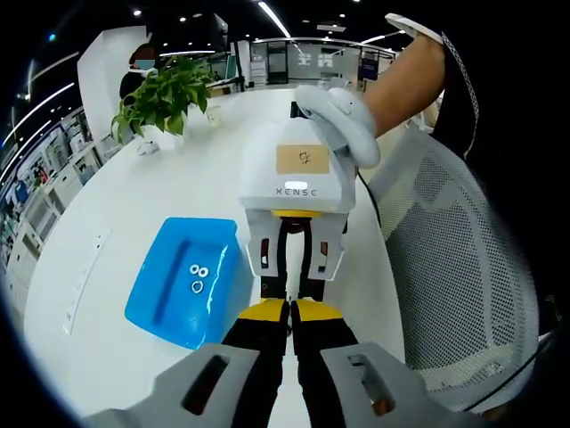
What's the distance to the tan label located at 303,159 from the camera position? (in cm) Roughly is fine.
Around 9 centimeters
